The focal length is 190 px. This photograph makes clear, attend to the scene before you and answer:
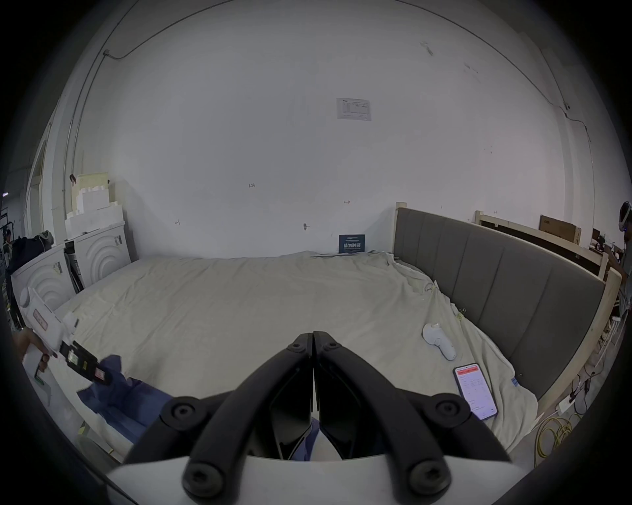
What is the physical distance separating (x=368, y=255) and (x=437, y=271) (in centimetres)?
49.4

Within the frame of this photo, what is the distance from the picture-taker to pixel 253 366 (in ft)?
1.268

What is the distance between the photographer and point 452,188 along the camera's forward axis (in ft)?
3.671

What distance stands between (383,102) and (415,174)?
0.557 meters

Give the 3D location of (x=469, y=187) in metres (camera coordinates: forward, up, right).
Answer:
(1.108, 0.529, 1.230)

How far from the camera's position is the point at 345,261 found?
3.421 feet

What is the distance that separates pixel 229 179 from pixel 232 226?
318mm

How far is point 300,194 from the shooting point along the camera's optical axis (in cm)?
113.6

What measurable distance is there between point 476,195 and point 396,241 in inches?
36.61

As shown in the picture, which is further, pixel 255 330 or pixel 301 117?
pixel 301 117

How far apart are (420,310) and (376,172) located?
903 millimetres

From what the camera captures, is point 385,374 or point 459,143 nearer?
point 385,374

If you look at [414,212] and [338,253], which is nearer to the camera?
[414,212]

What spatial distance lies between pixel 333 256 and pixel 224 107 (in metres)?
1.277

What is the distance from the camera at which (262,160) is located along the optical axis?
3.482 ft

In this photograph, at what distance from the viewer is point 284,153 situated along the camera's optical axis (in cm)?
105.4

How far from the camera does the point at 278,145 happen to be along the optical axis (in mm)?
1036

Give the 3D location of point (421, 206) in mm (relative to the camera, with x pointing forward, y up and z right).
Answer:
(1165, 332, 745)

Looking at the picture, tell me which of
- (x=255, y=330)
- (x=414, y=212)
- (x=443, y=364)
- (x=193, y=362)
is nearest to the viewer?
(x=443, y=364)

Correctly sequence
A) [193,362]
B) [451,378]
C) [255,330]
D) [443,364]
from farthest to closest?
[255,330], [193,362], [443,364], [451,378]

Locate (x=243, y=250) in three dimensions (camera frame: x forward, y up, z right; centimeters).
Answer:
(122.9, 2.2, -50.3)

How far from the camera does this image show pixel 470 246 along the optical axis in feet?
1.530

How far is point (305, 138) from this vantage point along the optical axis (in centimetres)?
102.7
